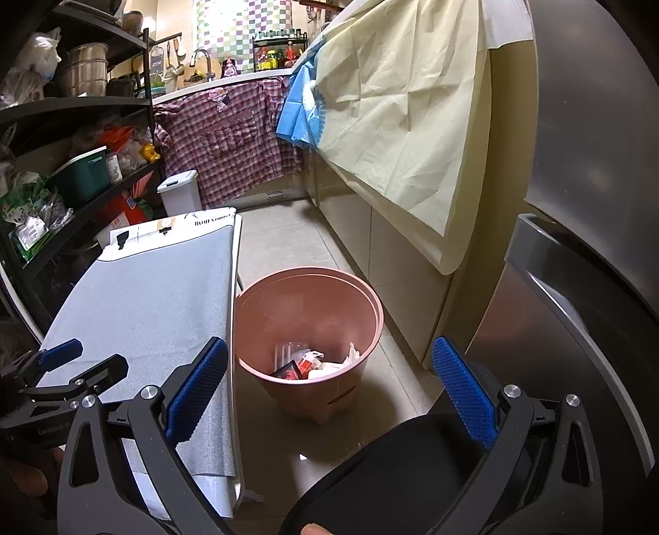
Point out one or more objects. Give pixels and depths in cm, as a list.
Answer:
- pink bin [363,329]: 45.6 cm

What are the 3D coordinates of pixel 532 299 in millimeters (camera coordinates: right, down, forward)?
(137, 20, 129)

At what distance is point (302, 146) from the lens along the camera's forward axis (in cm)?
123.0

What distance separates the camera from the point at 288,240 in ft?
3.77

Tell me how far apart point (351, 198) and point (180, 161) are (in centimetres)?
108.3

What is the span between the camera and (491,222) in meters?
0.24

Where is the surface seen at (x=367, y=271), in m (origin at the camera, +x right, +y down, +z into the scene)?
(0.108, 0.005, 0.708)

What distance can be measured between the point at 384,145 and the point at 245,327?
0.39 metres

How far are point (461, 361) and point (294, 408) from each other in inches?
15.30

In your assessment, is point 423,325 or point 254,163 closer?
point 423,325

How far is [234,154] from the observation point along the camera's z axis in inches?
48.86

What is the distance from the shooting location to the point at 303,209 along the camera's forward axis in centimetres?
143.3

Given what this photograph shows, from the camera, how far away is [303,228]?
1233 millimetres

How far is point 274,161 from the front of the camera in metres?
1.29

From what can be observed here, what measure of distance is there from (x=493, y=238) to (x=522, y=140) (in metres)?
0.12

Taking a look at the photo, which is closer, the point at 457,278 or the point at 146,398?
the point at 146,398

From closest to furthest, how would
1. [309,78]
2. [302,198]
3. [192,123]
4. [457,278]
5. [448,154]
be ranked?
[448,154]
[457,278]
[309,78]
[192,123]
[302,198]

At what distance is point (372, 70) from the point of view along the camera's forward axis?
1.130ft
